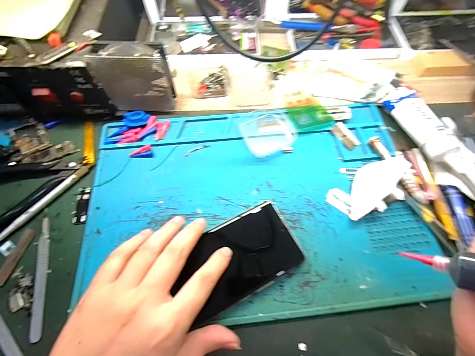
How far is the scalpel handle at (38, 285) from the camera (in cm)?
23.2
